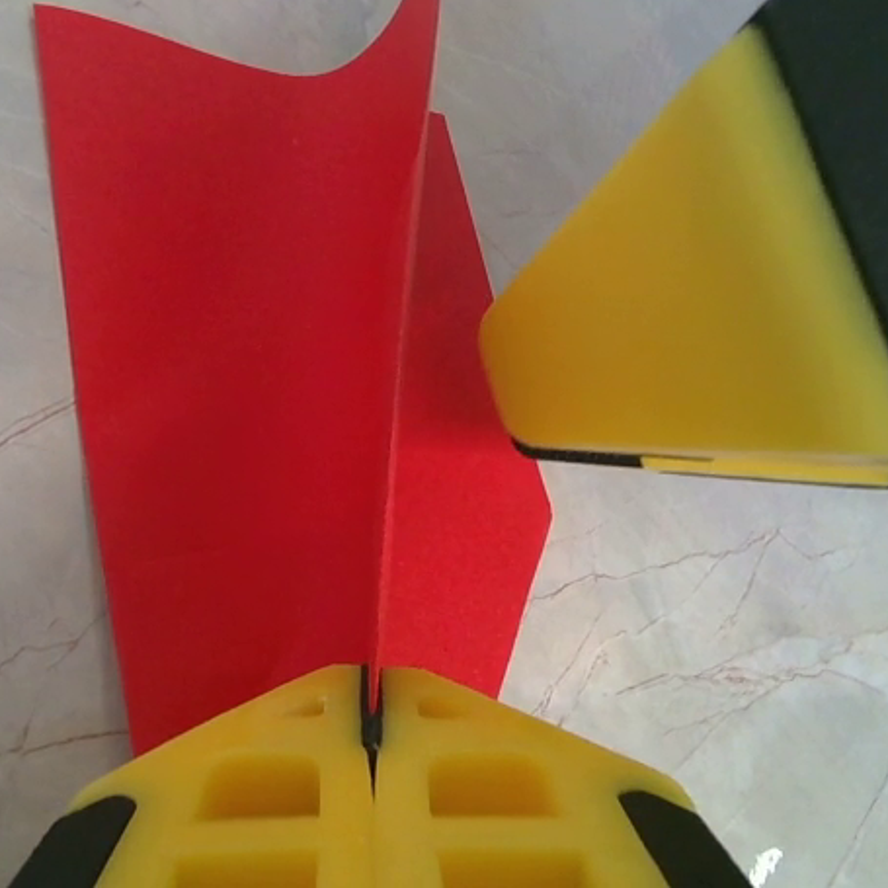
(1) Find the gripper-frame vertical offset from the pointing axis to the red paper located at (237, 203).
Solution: 47 millimetres up
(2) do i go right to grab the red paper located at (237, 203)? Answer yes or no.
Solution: no
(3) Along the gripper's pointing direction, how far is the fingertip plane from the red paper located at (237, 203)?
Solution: about 76 millimetres
